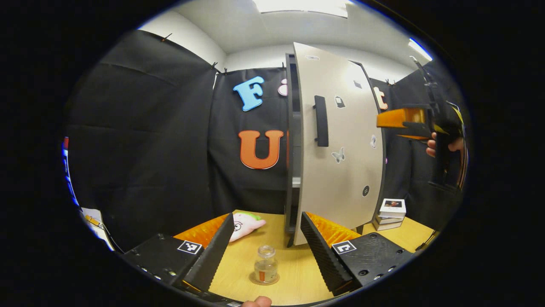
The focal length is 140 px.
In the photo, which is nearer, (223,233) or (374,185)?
(223,233)

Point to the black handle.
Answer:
(320, 120)

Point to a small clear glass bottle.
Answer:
(266, 266)

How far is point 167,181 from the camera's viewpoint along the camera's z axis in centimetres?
64.9

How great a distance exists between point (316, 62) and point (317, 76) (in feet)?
0.242

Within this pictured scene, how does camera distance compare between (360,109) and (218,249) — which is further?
(360,109)

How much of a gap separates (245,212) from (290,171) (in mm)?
614

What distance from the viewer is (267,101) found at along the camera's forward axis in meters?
0.968

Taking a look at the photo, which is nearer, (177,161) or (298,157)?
(298,157)

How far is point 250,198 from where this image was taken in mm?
898

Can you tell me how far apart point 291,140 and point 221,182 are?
2.387ft

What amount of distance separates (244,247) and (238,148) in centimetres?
70.8

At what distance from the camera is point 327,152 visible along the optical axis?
12.00 inches

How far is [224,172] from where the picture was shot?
930 mm

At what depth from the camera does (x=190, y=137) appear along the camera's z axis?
0.811 meters

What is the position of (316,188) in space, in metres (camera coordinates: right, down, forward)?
(0.105, 0.088, 0.298)

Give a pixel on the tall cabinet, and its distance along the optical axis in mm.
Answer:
(291, 141), 439 mm

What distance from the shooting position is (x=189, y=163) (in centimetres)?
80.4

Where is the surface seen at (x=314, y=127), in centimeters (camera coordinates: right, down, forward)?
(10.0, -7.2, 29.7)

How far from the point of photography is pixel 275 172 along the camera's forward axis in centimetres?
87.7

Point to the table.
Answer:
(293, 272)
